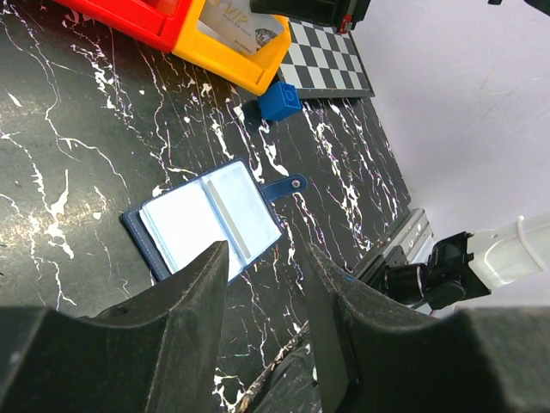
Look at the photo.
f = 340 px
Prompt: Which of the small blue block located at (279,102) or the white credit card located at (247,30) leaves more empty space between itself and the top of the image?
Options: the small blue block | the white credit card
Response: the small blue block

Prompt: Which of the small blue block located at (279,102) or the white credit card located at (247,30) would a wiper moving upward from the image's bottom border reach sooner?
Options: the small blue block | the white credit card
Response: the small blue block

